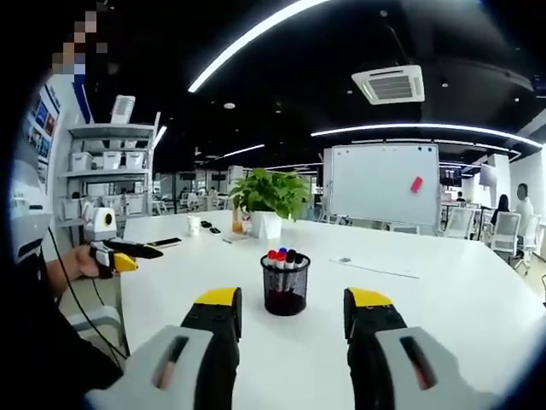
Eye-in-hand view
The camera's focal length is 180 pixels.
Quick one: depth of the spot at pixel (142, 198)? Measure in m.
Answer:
Approximately 1.794 metres
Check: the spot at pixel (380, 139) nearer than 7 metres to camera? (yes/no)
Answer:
Yes
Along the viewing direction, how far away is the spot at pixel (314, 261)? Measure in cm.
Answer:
Approximately 55.9 centimetres
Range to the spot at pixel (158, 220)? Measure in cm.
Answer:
Approximately 121.5 centimetres
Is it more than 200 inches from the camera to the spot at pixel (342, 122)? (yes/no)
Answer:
No
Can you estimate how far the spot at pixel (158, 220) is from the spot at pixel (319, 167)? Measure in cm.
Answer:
Approximately 473.6 centimetres
